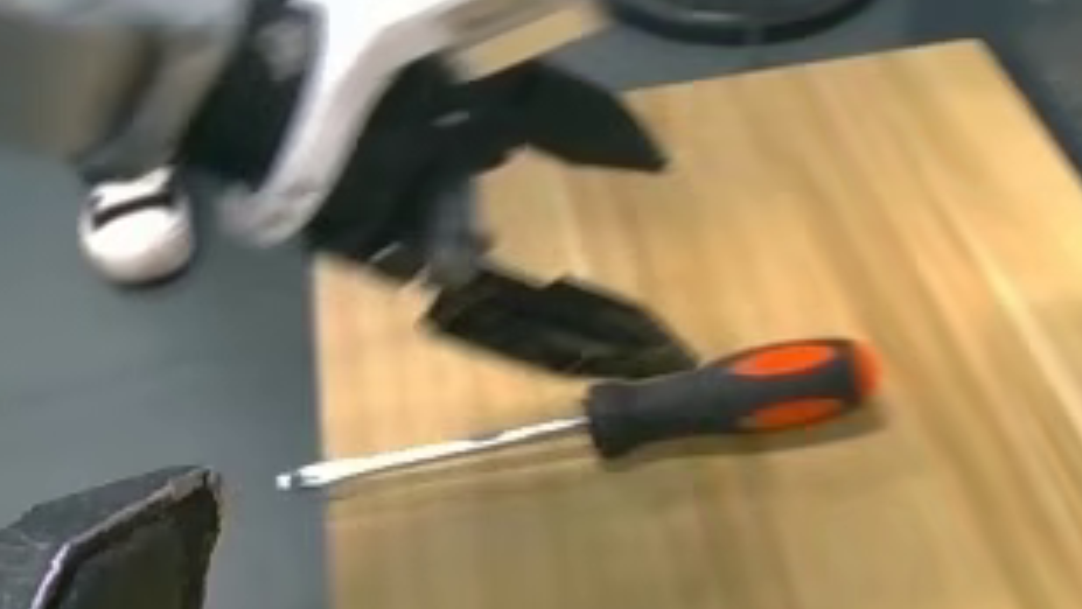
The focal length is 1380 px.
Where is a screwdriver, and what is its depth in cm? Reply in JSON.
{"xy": [779, 386], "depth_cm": 41.7}
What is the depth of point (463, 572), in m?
0.393
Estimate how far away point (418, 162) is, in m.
0.343
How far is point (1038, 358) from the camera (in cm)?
45.0
